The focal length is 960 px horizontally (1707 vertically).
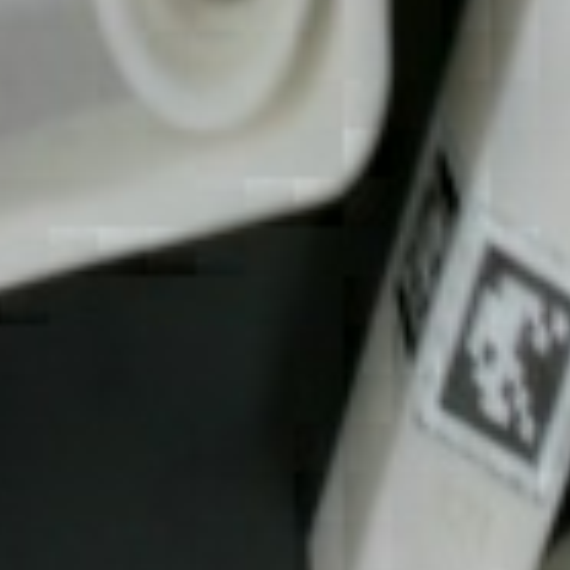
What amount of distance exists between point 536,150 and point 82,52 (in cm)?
8.4

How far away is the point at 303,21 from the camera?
0.465ft

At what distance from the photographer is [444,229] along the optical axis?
17.6cm

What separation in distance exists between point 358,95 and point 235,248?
0.211ft

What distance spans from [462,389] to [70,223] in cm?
7.2

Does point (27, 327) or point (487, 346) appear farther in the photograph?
point (27, 327)

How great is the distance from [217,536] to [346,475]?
0.033 meters

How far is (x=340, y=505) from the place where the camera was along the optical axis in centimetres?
19.8

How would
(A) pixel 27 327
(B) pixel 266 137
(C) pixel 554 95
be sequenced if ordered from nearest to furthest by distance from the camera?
1. (B) pixel 266 137
2. (C) pixel 554 95
3. (A) pixel 27 327

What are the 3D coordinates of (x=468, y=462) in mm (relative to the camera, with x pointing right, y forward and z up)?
(33, 177, -18)

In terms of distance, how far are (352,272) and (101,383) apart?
54 mm

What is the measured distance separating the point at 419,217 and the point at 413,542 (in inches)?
1.40

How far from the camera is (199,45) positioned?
0.152 metres

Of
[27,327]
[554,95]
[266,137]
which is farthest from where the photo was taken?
[27,327]

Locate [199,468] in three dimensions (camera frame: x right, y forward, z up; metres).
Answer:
(-0.018, 0.209, -0.022)

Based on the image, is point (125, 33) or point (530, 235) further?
point (530, 235)

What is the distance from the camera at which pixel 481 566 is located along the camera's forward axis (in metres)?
0.182

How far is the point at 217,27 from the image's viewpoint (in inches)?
6.14

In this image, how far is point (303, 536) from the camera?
0.704ft

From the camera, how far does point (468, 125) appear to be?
17.4cm

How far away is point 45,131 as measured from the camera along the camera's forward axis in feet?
0.591

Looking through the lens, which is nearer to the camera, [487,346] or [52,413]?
[487,346]

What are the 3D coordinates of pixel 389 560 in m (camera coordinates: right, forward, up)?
(0.019, 0.181, -0.028)
